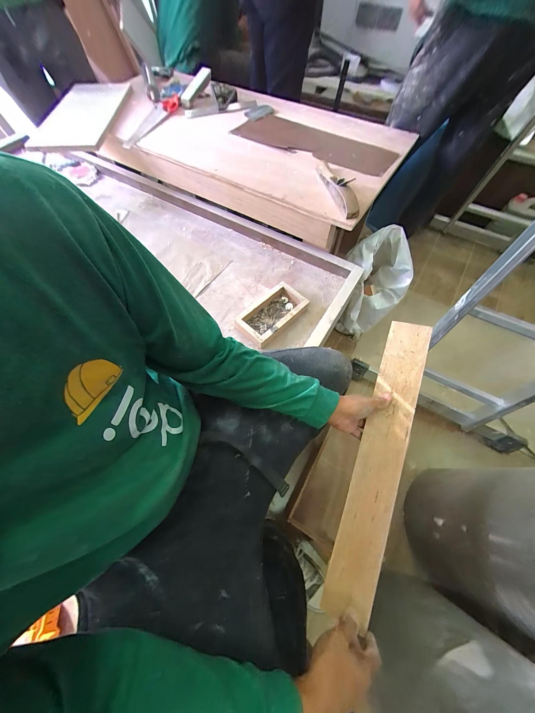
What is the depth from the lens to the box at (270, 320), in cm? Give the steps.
Edge pixels: (246, 337), (296, 291)
Physical span across the line of sight ≈ 21.3 cm
Apparent span = √((296 − 246)² + (337 − 291)²) = 68 px
Focal length ≈ 230 px
Distance from the camera = focal length × physical span / apparent span = 230 × 21.3 / 68 = 72.0 cm
